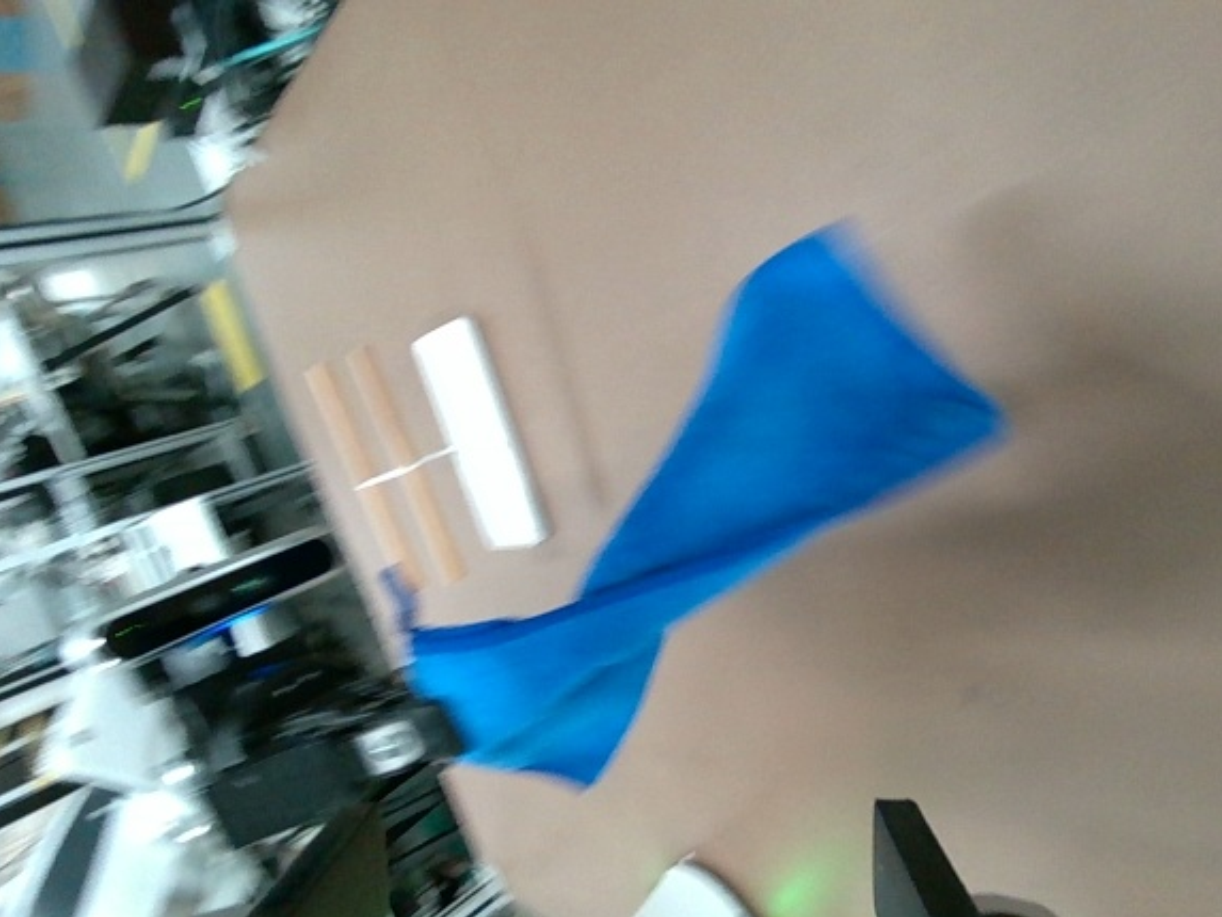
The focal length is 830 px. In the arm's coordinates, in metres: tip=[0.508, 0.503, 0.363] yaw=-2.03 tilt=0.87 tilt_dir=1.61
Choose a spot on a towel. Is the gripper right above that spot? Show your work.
Towel: pixel (721, 512)
Where the gripper would land: (1205, 381)
Error right in the image ≈ -0.124 m
Error up in the image ≈ -0.039 m
Image right, in the arm's axes = (cos(yaw), sin(yaw)) = (cos(-2.03), sin(-2.03)) = (-0.443, -0.896)
Image up, in the arm's axes = (-sin(yaw), cos(yaw)) = (0.896, -0.443)
Move = error right × image right + error up × image up = -0.124 × (-0.443, -0.896) + (-0.039) × (0.896, -0.443) = (0.020, 0.128) m
Target = tip + move = (0.508, 0.503) + (0.020, 0.128) = (0.528, 0.631) m
Distance to move = √(0.020² + 0.128²) = 0.130 m
Lined up (within 0.02 m)? 0.130 ≥ 0.02, so no
